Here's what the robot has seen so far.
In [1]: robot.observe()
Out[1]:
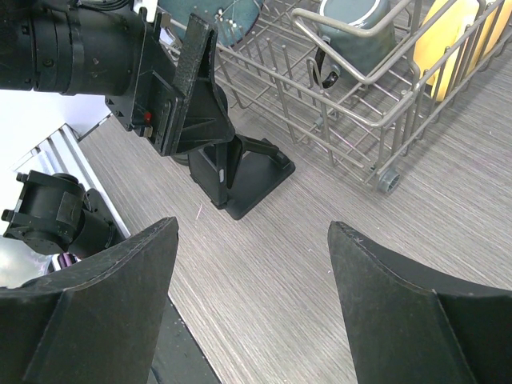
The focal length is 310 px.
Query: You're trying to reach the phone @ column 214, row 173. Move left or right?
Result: Left
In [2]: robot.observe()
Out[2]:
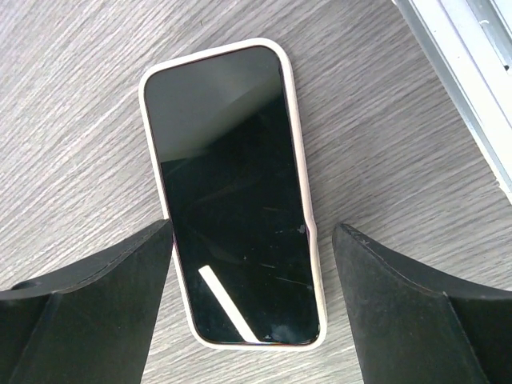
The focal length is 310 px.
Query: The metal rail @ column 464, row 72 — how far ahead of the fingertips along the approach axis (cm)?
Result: 3.8 centimetres
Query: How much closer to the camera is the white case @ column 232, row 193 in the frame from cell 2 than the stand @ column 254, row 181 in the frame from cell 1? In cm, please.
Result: 28.6 centimetres
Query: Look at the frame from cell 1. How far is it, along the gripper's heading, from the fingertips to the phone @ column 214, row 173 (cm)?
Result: 16.1 centimetres
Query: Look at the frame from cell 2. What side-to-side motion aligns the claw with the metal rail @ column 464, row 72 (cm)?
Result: 8.8 centimetres right
